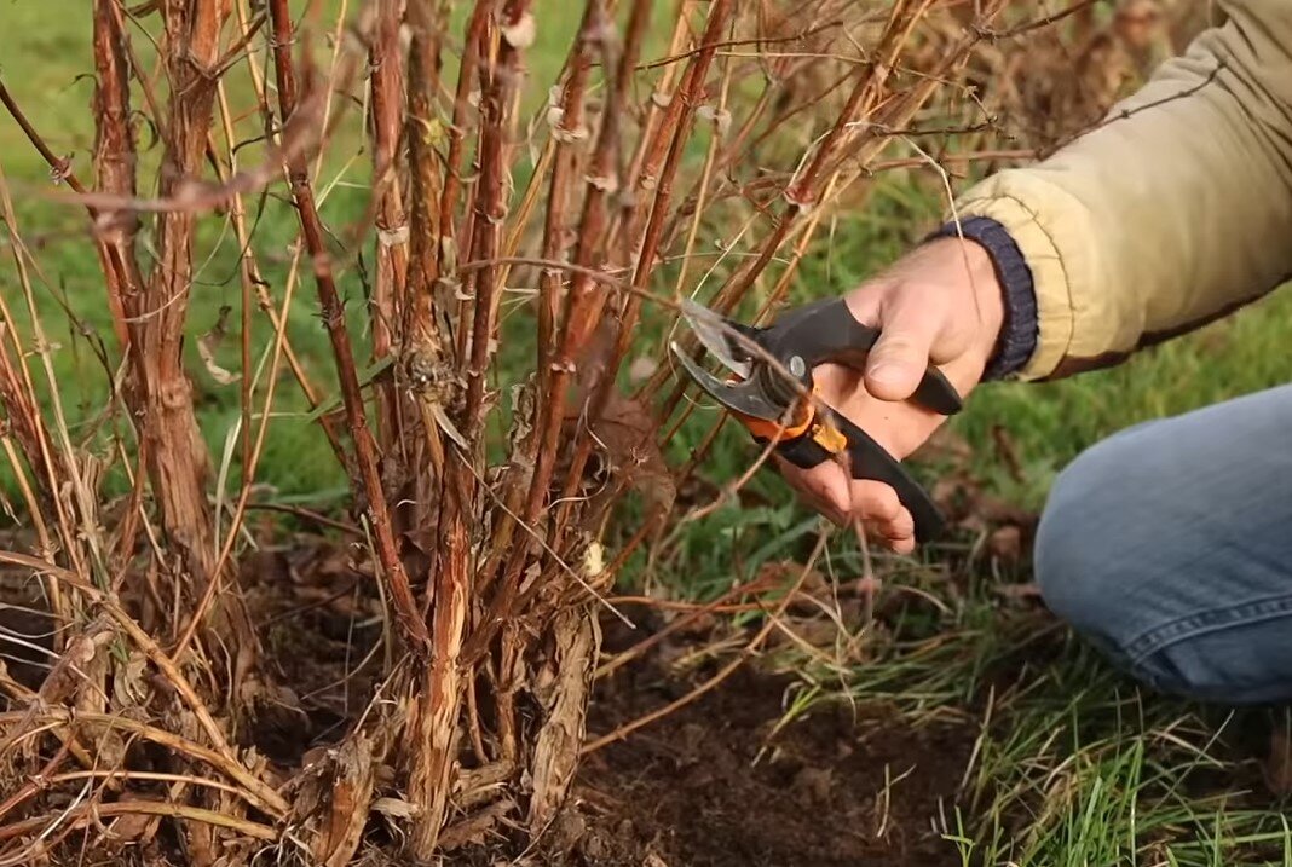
the navy blue knit cuff located at (1010, 289) major axis length: 8.8 centimetres
the pruning shears located at (795, 394) to the navy blue knit cuff located at (1010, 289) straight line: 23.5 centimetres
